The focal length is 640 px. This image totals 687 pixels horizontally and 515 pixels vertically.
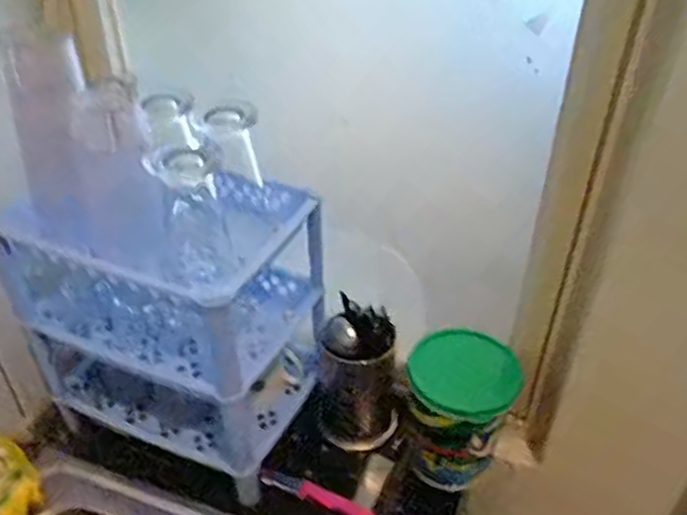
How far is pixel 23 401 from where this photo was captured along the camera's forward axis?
0.903 metres

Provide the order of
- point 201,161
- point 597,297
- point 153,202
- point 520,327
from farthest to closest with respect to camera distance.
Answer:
point 520,327 > point 597,297 > point 153,202 > point 201,161

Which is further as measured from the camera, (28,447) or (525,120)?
(28,447)

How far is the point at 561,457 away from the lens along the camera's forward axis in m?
0.854

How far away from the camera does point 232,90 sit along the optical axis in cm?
85.0

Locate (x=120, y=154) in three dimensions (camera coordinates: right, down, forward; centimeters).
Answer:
(-22.2, -10.3, 66.0)

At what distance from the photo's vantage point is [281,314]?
850 millimetres

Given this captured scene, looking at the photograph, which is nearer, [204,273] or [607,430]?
[204,273]

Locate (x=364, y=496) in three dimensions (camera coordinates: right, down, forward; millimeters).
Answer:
(28, 323, 860)

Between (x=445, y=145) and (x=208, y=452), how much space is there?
0.485 meters

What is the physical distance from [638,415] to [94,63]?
821 mm

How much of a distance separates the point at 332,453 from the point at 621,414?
38.3 cm

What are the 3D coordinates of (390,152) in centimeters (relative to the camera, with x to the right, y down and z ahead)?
(5.7, -12.8, 78.3)

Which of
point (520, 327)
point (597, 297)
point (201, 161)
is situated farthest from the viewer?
point (520, 327)

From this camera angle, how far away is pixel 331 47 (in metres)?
0.753

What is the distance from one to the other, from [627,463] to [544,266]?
0.929ft

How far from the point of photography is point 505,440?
885mm

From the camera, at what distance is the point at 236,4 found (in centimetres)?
79.0

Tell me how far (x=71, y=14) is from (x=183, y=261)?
0.357m

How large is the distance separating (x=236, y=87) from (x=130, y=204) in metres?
0.244

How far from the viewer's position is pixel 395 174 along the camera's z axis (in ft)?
2.599

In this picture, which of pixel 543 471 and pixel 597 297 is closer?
pixel 597 297

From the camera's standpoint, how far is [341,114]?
0.782 metres
